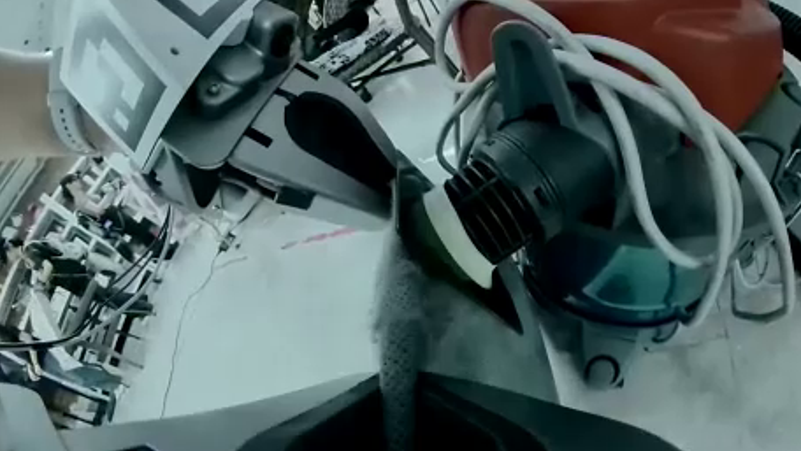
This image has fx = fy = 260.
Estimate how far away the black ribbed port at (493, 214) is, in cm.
11.8
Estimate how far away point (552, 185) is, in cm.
10.3
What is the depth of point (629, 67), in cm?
7.5
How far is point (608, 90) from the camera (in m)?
0.081
